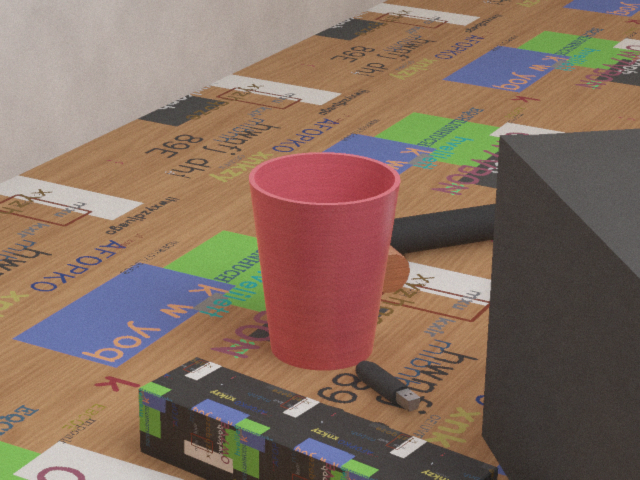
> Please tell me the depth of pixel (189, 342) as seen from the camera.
Along the camera's viewing axis, pixel (189, 342) is 37.8 inches out.
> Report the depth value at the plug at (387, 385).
The distance from the camera to the plug at (387, 385) is 35.0 inches.
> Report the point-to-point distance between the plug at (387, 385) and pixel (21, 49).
A string stretched from the plug at (387, 385) to pixel (21, 49) would measure 18.0 inches.
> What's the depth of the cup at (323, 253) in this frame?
From the lens, the cup at (323, 253) is about 35.0 inches away.
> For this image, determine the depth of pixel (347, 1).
Pixel (347, 1) appears at a camera distance of 65.1 inches.
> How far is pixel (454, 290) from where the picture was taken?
From where the picture was taken, pixel (454, 290) is about 40.7 inches away.
